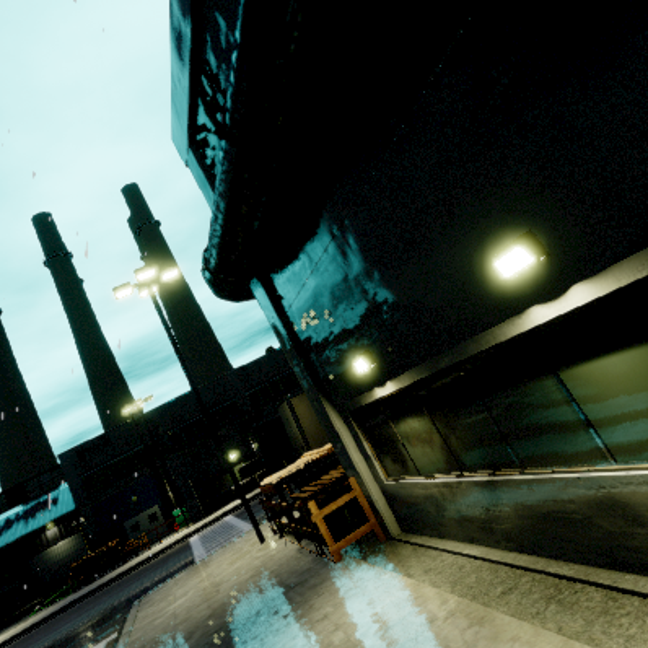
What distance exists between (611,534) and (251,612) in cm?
767

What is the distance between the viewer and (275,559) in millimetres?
14543

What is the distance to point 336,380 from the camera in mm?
10912

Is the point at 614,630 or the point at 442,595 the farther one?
the point at 442,595

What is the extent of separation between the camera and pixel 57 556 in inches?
1987

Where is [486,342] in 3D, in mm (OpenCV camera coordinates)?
(1799, 160, 6111)

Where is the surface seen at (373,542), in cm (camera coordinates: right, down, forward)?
(98, 448, 1187)

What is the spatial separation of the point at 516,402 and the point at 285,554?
397 inches

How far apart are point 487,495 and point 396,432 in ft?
7.48

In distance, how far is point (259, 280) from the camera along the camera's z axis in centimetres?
1201

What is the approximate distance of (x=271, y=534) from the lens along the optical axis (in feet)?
60.7

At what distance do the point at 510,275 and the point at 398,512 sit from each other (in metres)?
7.17

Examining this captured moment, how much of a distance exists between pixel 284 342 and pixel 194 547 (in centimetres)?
2087

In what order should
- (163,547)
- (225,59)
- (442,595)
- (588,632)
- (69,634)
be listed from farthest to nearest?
(163,547) → (69,634) → (225,59) → (442,595) → (588,632)

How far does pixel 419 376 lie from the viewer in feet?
25.6

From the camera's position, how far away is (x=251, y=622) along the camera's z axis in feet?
34.4

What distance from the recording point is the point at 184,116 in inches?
458

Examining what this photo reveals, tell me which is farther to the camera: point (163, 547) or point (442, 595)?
point (163, 547)

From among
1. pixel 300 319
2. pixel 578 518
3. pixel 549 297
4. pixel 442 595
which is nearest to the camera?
pixel 549 297

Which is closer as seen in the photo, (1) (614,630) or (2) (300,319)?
(1) (614,630)

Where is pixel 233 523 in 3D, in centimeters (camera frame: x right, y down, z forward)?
(-509, 1067, 3021)

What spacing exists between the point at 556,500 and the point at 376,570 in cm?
425

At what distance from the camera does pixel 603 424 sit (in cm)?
536
